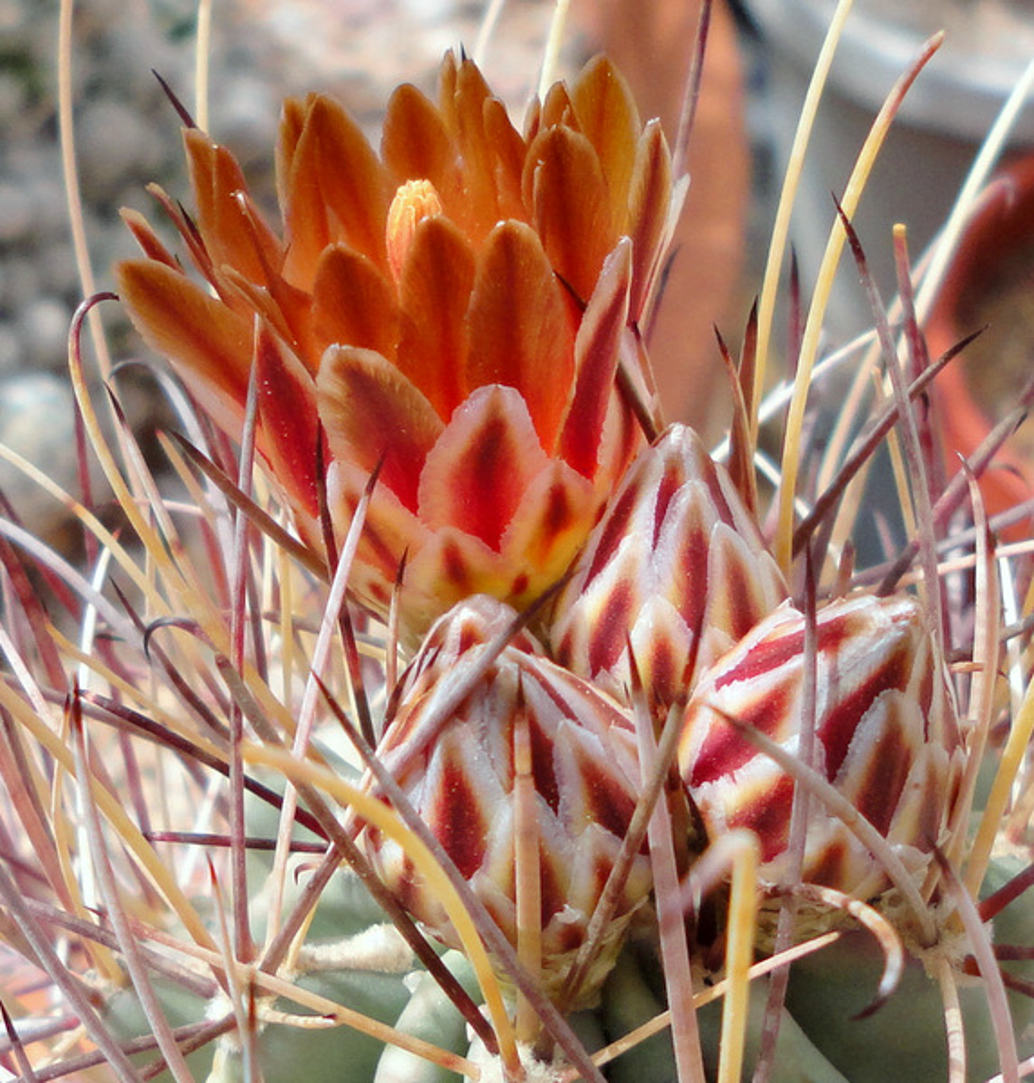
(1) For this image, determine the depth of the orange petal at (598, 363).
1: 2.5 cm
2: 5.2 cm
3: 10.9 cm
4: 22.8 cm
Solution: 3
(2) For this image, determine the depth of the cactus flower at (426, 322).
1: 6.1 cm
2: 10.9 cm
Solution: 2
(3) For this image, determine the depth of the red and white striped bud at (488, 798).
1: 16.3 cm
2: 10.0 cm
Solution: 2
(4) For this image, determine the depth of the flower center at (408, 219).
1: 6.9 cm
2: 11.2 cm
Solution: 2
(5) For this image, determine the depth of point (715, 623).
1: 10.8 cm
2: 5.5 cm
Solution: 1
(6) For this image, determine the depth of point (592, 336).
1: 6.2 cm
2: 10.7 cm
Solution: 2
(7) What's the distance to point (917, 818) from the camera position?
1: 20.8 cm
2: 10.2 cm
Solution: 2
(8) Please compute the straight-line distance between the flower center at (408, 219) and point (507, 551).
Solution: 2.0 cm.
